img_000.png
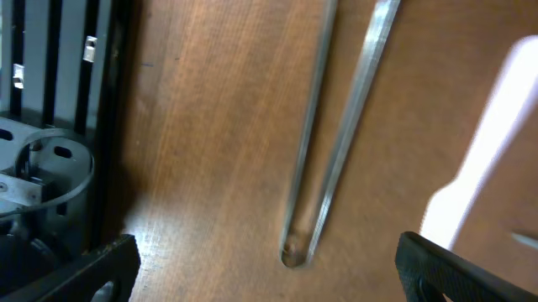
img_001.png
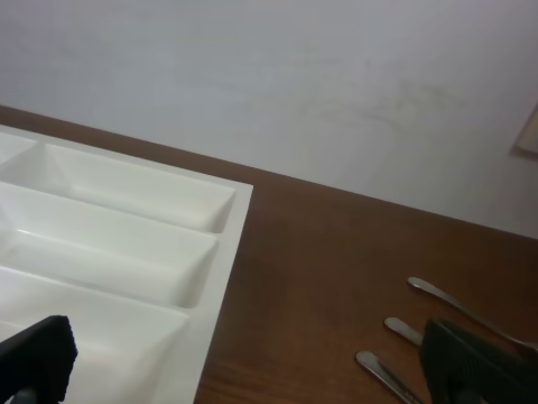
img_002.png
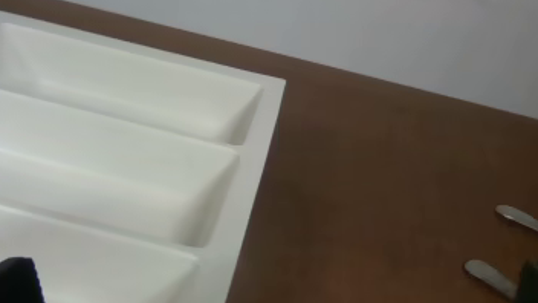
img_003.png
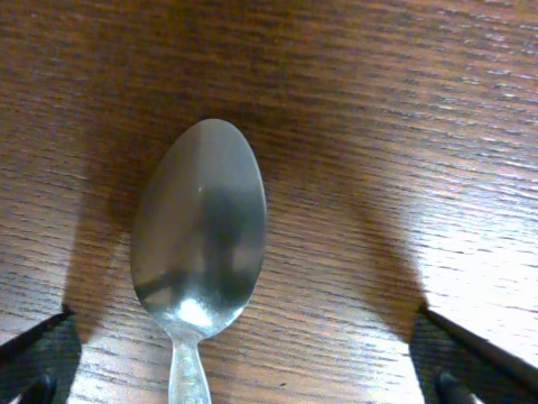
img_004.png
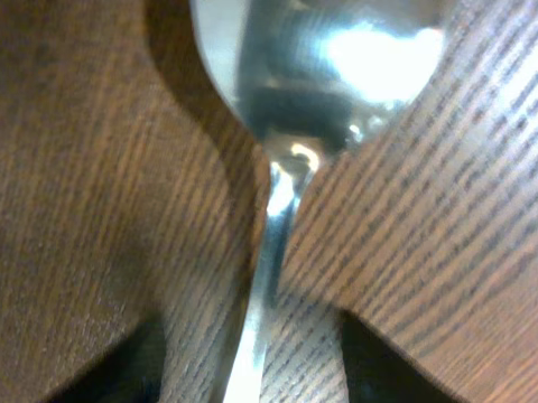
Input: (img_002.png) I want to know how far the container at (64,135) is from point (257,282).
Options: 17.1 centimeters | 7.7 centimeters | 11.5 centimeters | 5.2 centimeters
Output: 17.1 centimeters
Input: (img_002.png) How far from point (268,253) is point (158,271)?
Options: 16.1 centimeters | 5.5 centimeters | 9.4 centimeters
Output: 9.4 centimeters
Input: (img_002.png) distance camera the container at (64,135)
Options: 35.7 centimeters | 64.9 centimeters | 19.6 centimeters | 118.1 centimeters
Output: 35.7 centimeters
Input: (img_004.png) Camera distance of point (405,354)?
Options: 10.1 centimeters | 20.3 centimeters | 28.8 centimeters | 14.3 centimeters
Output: 10.1 centimeters
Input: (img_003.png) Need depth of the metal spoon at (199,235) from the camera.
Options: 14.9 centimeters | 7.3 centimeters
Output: 7.3 centimeters
